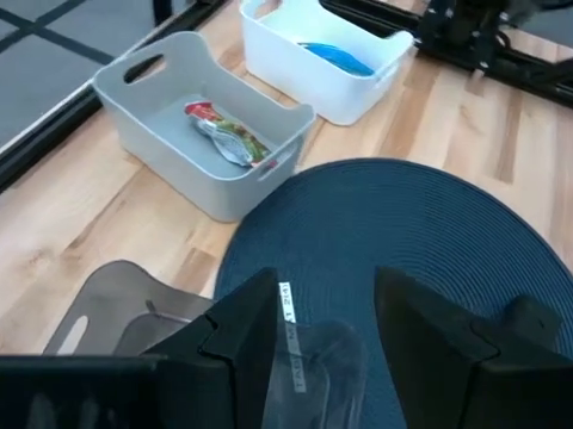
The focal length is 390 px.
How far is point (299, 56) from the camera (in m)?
0.456
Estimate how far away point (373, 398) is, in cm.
32.0
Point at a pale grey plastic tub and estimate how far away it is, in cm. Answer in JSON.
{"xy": [226, 188], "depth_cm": 33.3}
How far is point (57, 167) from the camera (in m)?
0.405
